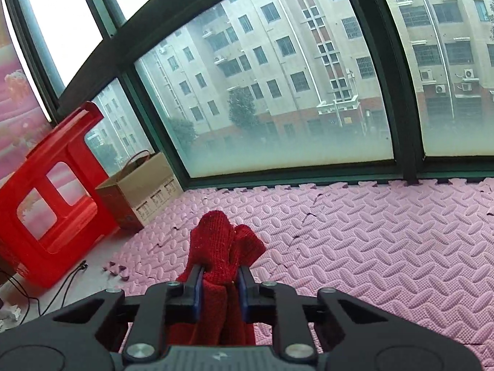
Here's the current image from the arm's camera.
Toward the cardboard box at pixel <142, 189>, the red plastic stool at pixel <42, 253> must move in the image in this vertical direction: up.
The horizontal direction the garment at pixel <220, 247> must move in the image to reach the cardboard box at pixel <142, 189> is left.
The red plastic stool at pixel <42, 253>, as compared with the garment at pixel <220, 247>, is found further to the left in the image.
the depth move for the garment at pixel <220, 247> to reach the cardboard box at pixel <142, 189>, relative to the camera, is farther
